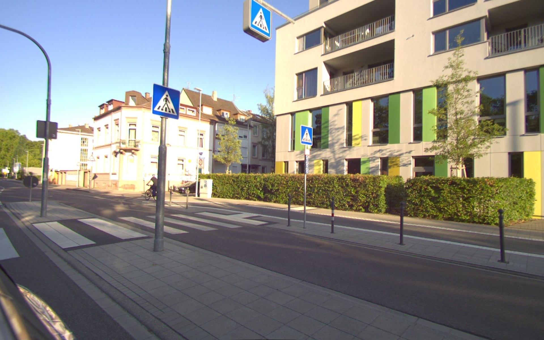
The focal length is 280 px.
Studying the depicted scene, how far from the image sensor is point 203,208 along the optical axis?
562 inches

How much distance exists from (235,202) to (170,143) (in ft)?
66.3

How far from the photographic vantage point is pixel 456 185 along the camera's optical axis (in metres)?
11.0

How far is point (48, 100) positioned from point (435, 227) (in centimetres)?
1393

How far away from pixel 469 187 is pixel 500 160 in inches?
175

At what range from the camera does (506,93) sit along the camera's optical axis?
13467mm

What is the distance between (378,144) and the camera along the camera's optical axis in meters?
17.6

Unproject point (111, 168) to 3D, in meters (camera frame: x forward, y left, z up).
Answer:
(33.97, 18.74, 0.06)

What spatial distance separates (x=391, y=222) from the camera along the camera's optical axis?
10.4 metres

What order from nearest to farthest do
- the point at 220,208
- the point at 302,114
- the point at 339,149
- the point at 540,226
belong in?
the point at 540,226
the point at 220,208
the point at 339,149
the point at 302,114

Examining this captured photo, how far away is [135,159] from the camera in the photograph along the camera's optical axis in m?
32.2

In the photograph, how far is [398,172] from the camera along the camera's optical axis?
16.5 m

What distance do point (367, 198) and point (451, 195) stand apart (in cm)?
349

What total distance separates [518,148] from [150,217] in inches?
641

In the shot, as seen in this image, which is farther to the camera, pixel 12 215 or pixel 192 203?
pixel 192 203

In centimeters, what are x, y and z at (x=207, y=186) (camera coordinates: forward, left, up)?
(2155, 457, -125)

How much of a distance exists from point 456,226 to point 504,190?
2414mm

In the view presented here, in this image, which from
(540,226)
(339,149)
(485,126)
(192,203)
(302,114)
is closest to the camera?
(540,226)

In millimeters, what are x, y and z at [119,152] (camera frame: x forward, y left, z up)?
(32244, 16856, 1786)

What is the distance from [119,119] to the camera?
32979 millimetres

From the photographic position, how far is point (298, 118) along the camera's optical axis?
21.7 m

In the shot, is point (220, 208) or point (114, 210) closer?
point (114, 210)

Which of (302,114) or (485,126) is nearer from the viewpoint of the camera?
(485,126)
